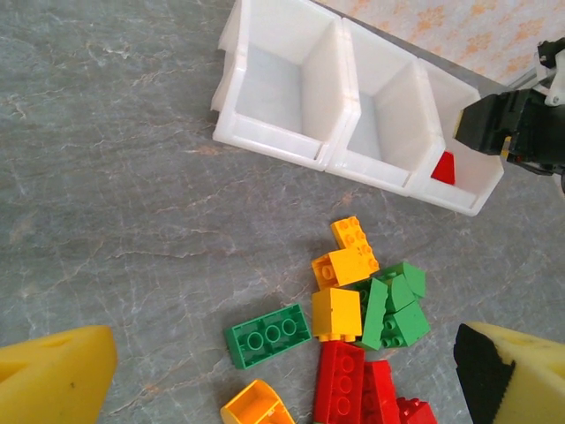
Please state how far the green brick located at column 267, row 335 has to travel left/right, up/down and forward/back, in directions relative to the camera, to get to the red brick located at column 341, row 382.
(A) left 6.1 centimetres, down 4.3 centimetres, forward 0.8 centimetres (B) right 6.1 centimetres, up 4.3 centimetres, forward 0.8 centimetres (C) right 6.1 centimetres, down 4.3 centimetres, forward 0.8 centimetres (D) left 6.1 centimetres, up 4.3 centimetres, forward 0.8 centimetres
C
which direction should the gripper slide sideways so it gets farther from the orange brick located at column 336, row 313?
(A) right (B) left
B
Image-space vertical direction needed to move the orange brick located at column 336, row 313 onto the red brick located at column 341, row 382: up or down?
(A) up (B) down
B
